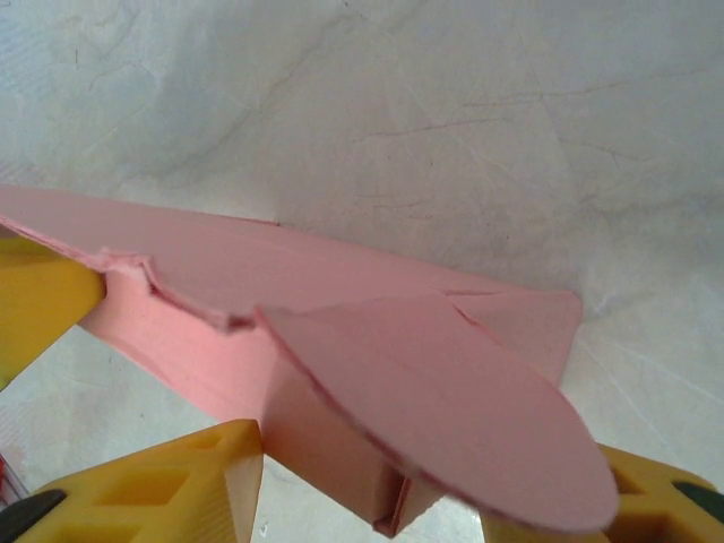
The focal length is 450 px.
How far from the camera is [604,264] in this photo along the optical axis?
5.68 inches

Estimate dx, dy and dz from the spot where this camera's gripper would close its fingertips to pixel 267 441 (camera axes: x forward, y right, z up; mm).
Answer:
(0, -20, 0)

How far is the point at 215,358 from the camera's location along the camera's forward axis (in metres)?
0.103

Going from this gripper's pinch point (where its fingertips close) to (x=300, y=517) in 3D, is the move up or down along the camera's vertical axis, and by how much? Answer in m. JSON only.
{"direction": "down", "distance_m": 0.092}

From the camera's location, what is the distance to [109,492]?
65mm

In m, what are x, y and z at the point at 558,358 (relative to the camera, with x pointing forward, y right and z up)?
(0.148, 0.067, -0.028)

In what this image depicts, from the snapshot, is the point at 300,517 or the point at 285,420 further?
the point at 300,517

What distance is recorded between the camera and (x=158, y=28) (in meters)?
0.301

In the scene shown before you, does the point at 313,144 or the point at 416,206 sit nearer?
the point at 416,206

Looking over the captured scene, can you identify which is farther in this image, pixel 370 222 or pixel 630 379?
pixel 370 222

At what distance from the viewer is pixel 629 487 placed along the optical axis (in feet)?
0.206

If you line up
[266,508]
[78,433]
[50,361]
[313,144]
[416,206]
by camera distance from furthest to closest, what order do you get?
[50,361]
[78,433]
[266,508]
[313,144]
[416,206]

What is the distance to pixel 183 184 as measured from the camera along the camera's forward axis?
287 mm

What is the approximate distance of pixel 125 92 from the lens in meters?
0.331

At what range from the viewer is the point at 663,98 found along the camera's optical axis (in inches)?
5.27

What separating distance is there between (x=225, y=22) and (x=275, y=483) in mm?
264

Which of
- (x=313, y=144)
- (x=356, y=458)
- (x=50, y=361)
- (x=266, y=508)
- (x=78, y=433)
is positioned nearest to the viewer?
(x=356, y=458)

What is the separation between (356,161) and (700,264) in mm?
134

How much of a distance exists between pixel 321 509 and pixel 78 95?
1.265 ft

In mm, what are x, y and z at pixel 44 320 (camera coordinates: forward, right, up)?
(127, -90, -14)

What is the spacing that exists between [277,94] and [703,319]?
0.680ft

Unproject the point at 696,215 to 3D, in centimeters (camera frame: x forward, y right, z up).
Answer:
(13.0, 10.0, 1.7)

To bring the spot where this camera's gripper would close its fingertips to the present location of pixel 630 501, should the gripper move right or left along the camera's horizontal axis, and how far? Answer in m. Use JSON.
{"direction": "right", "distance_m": 0.035}

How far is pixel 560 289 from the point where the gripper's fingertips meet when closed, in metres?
0.096

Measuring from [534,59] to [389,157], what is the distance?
0.217 ft

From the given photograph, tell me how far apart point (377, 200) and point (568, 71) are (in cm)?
8.7

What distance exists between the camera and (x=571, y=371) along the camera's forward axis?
15.1 cm
